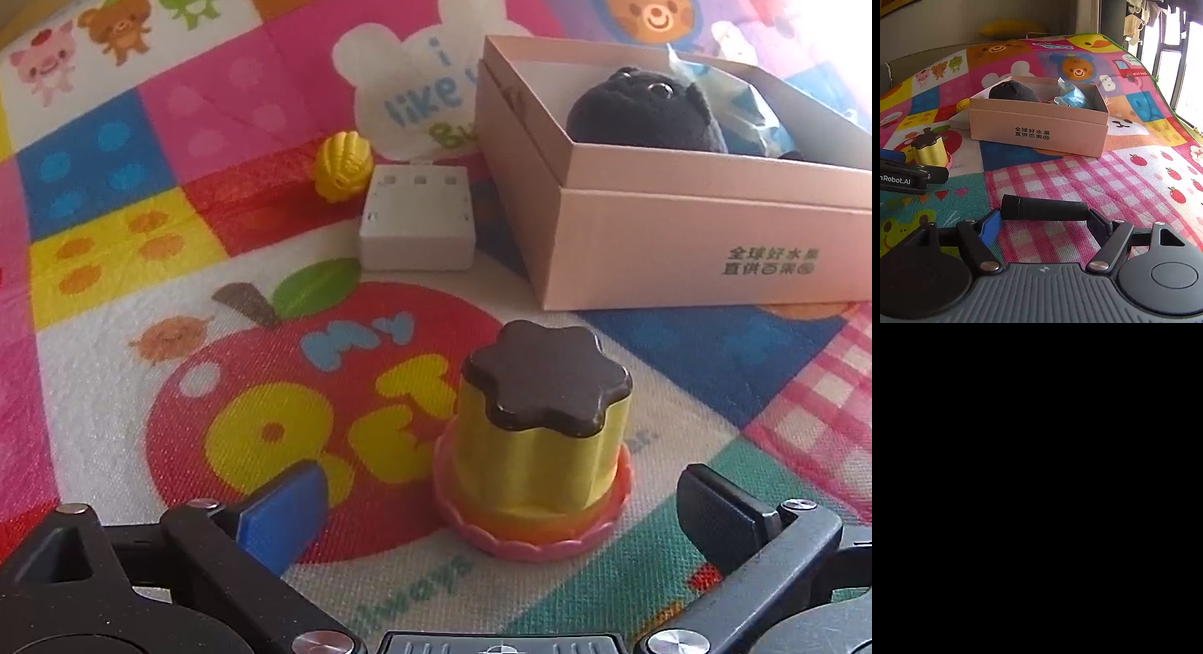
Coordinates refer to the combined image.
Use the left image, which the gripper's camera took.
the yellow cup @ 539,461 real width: 1.6 inches
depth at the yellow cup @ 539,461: 5.4 inches
